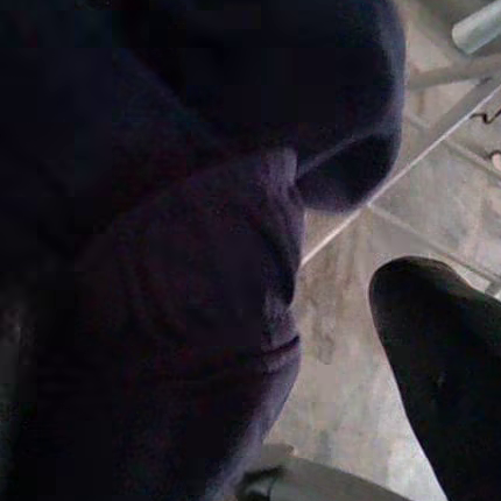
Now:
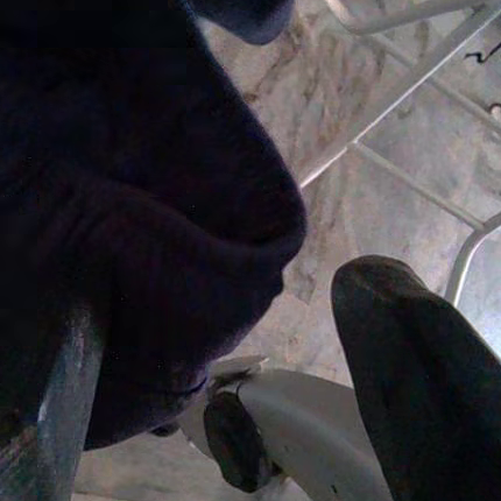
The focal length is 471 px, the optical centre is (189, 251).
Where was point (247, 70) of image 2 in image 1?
hidden
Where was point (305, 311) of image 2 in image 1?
[327, 372]
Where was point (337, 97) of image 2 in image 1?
hidden
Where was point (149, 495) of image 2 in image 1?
out of view
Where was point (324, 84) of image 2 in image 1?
hidden
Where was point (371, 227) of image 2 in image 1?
hidden
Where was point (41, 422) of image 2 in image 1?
on the gripper
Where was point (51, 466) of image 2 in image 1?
on the gripper
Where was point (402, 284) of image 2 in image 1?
on the gripper
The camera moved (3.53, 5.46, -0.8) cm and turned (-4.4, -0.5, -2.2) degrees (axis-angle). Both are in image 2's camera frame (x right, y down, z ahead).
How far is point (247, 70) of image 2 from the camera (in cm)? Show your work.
Same point in image 1: hidden, so can't triangulate
Estimated depth ≈ 90.3 cm
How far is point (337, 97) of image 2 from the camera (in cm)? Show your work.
Same point in image 1: hidden, so can't triangulate
Estimated depth ≈ 97.6 cm
